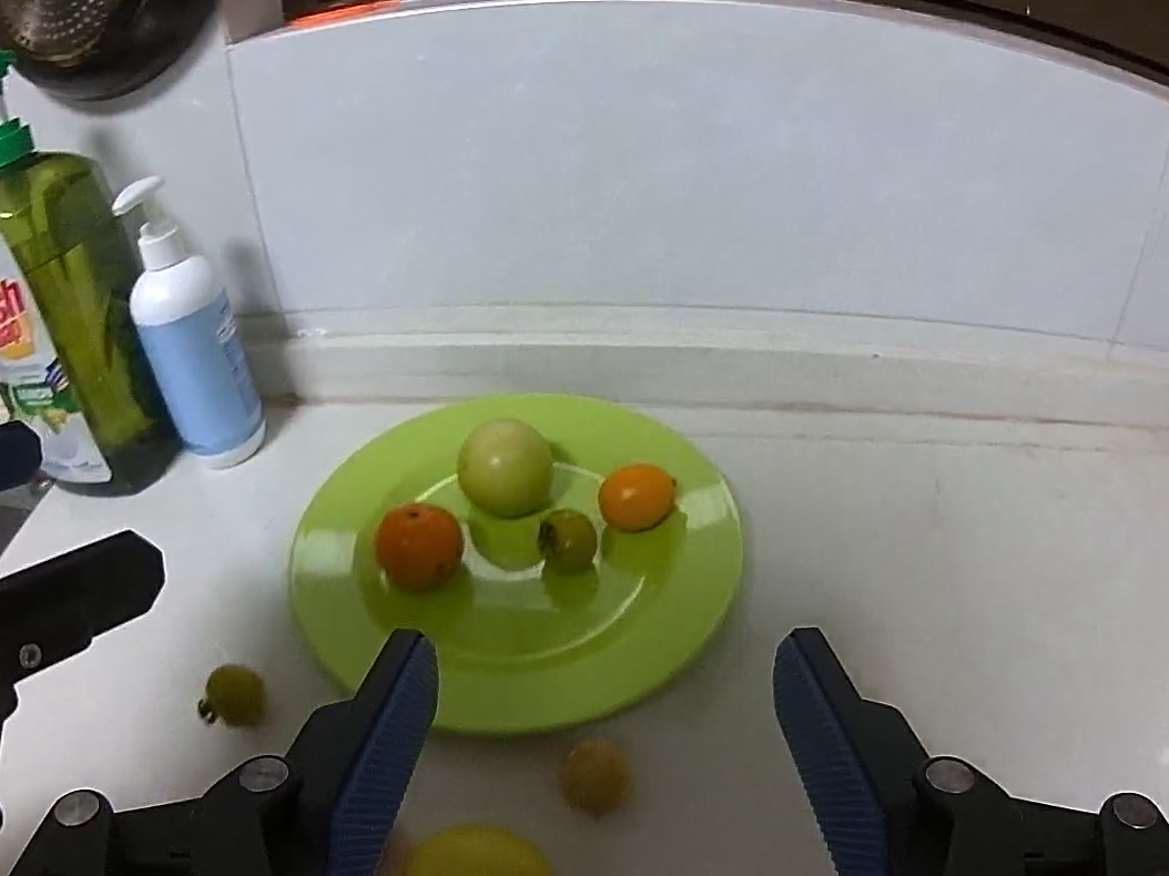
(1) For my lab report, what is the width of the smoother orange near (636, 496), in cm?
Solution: About 3.7 cm across.
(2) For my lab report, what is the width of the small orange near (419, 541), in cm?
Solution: About 4.2 cm across.
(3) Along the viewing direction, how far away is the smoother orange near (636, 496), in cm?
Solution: The depth is 33.1 cm.
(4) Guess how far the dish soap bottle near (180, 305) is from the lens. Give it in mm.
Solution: Estimated at 324 mm.
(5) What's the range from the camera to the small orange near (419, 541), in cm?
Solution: It's about 30.1 cm away.
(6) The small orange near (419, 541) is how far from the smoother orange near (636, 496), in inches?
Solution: 4.1 in
